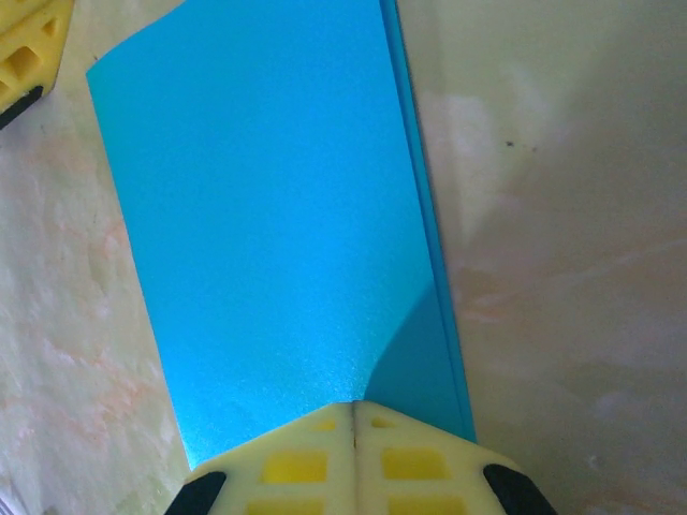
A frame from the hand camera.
distance from camera to the point at (x=455, y=265) in inches? Just the number. 2.9
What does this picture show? A blue folded sheet lies on a pale marbled surface, with yellow gripper fingers at the bottom edge and another yellow piece in the top left corner.
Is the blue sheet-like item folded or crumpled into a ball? It looks folded, with one layer lying over another.
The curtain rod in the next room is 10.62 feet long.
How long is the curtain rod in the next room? The curtain rod is 10.62 feet long.
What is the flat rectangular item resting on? It is resting on a pale, marbled-looking surface.
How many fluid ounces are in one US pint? 16 fluid ounces
Give me the range from the camera to the paper near (x=280, y=215). I need it in inches. Just the number. 3.5
